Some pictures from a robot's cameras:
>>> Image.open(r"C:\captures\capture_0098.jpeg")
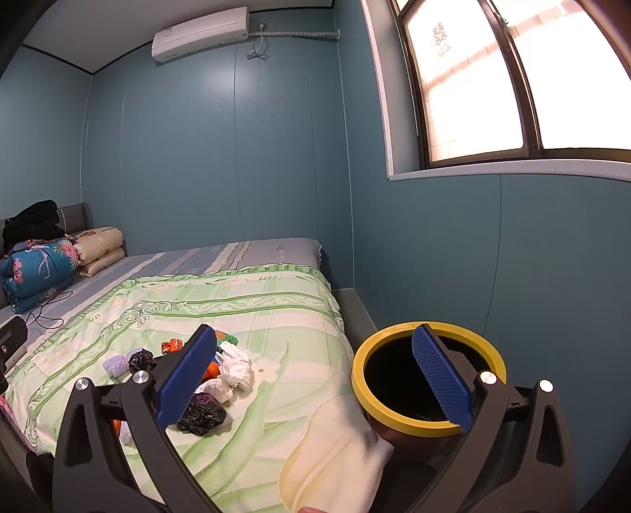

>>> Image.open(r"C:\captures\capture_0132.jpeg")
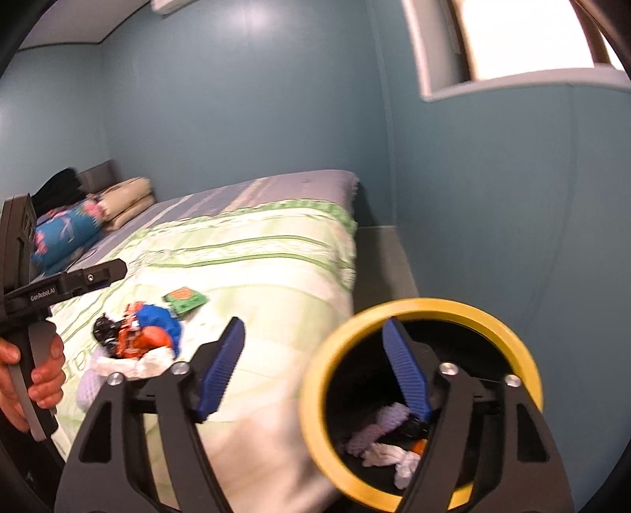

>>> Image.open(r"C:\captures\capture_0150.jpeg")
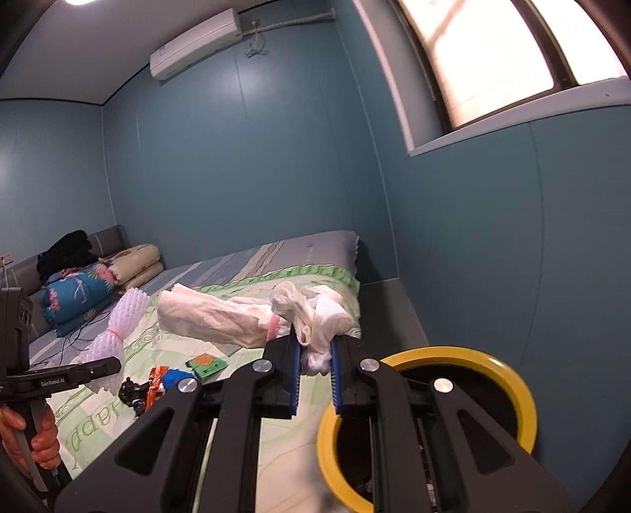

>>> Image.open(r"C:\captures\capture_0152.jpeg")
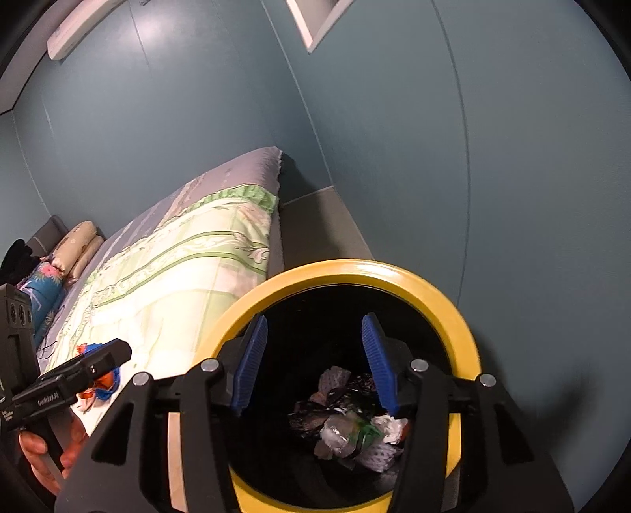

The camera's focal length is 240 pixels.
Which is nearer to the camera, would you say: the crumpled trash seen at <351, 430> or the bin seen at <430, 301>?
The bin is closer.
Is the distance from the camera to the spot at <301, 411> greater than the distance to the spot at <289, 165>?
no
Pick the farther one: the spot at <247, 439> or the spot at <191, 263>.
the spot at <191, 263>
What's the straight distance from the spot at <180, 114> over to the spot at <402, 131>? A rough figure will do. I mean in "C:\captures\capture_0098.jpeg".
176 cm or so.
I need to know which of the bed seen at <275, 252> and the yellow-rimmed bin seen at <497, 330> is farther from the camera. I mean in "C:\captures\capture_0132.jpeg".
I'd go with the bed.
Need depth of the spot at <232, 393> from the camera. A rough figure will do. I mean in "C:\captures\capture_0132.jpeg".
Somewhere near 24 cm.
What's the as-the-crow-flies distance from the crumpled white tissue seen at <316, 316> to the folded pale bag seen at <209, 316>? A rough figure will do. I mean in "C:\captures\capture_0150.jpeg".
I'd say 6 cm.
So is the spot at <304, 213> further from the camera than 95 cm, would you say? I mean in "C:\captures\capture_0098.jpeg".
yes
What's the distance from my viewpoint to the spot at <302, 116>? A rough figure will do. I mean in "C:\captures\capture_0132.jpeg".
Around 145 cm.
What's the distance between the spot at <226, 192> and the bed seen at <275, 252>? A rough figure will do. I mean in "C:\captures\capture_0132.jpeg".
Roughly 120 cm in a straight line.
